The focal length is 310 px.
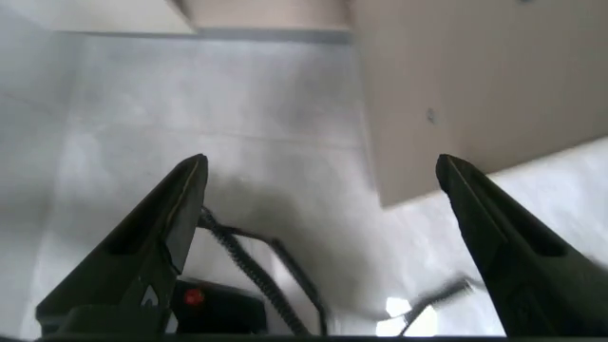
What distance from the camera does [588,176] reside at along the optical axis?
615mm

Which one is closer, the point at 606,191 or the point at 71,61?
the point at 606,191

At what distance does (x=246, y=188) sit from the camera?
778mm

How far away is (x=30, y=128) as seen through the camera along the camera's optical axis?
2.660 ft

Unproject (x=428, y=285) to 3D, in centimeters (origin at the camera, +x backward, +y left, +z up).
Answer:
(-66.3, -27.1, -25.0)

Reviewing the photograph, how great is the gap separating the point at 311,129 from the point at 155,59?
48.0 cm

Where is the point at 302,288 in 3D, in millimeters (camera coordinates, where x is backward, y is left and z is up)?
(-502, 0, -193)

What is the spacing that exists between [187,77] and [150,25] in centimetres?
17.0

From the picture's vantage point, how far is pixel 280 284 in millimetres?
500

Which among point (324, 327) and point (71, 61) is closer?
point (324, 327)

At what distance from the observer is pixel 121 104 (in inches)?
34.25

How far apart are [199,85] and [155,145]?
0.204m

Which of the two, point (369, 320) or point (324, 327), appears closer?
point (324, 327)

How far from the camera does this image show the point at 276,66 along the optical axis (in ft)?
2.541

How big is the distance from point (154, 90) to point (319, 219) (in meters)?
0.567

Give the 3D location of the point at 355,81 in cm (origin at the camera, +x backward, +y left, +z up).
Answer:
(-73.1, -12.5, 20.6)

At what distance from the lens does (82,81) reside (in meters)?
0.899

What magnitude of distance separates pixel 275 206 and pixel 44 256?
728 mm

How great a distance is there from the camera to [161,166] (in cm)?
82.9

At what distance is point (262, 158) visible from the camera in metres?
0.776

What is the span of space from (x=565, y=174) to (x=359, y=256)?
0.452 m
